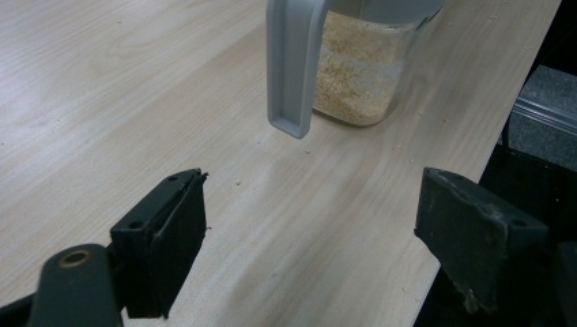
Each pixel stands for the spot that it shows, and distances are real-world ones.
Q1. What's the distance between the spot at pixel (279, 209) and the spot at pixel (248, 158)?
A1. 36 mm

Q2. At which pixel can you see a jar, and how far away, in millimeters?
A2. (357, 74), 149 mm

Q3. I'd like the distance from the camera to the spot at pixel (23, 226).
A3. 147 mm

